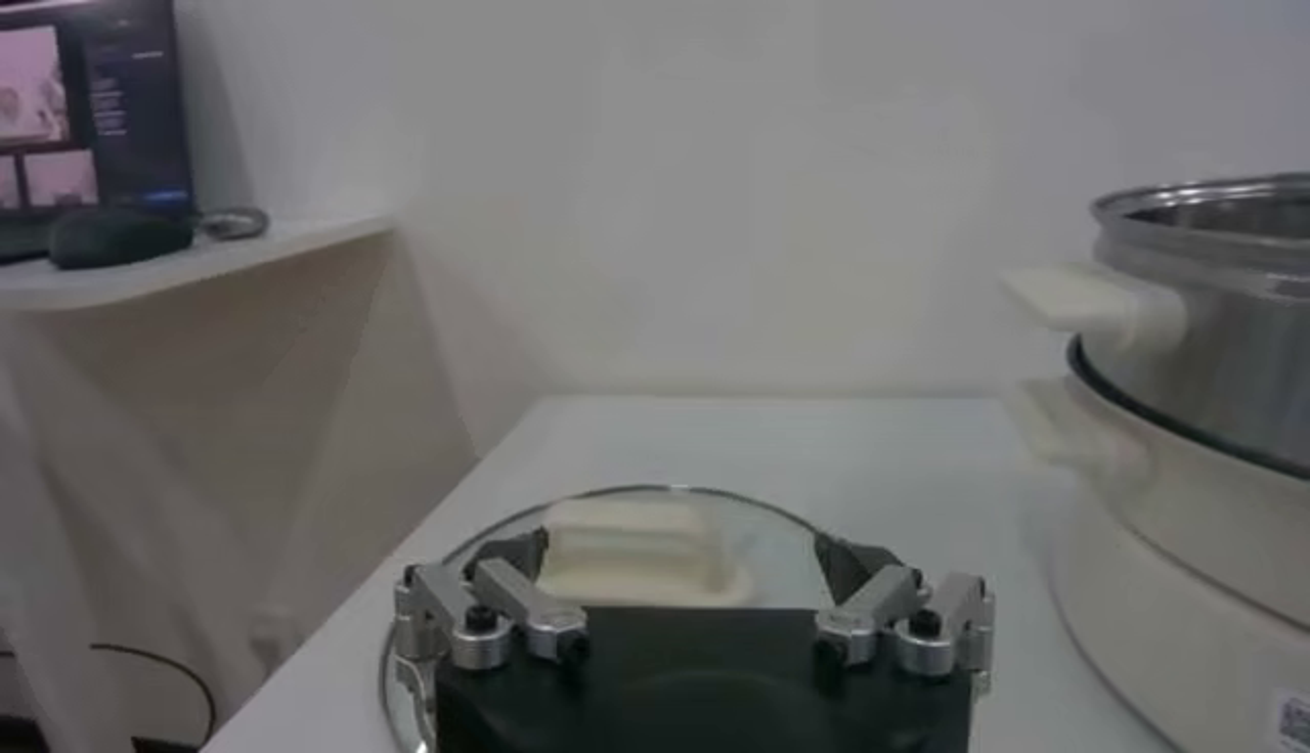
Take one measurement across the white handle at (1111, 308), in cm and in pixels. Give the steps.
Physical size ~ 7.6 cm
Edge pixels: (1003, 276), (1184, 330)
Size in the image = sqrt((1184 - 1003)**2 + (330 - 276)**2) = 189 px
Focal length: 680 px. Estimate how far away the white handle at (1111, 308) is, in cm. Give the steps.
Depth = focal length * physical size / size in the image = 680 * 7.6 / 189 = 27.3 cm
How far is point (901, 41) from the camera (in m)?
0.570
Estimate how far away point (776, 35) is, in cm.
58.8
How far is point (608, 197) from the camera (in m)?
0.662
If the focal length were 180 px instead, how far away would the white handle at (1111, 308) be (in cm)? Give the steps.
Depth = focal length * physical size / size in the image = 180 * 7.6 / 189 = 7.2 cm
